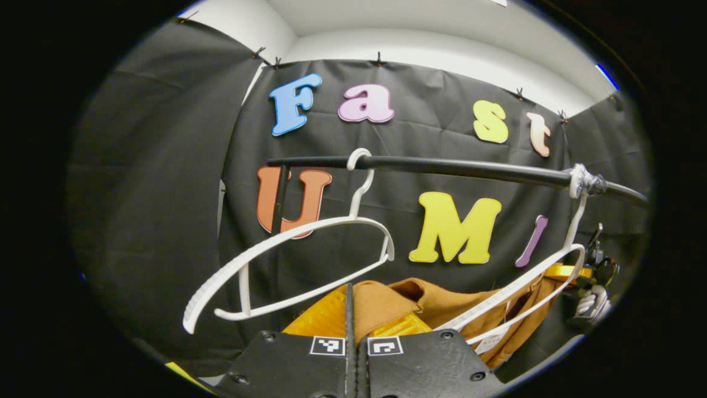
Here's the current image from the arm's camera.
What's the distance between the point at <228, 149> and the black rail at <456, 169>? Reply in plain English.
Best guess: 85 centimetres.

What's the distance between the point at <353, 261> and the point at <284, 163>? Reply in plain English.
Best guess: 44 centimetres.

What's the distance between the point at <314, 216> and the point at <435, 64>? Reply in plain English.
Best guess: 96 centimetres.

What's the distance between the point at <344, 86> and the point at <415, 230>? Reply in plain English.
Best guess: 69 centimetres.

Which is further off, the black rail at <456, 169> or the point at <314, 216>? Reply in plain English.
The point at <314, 216>, it's more distant.

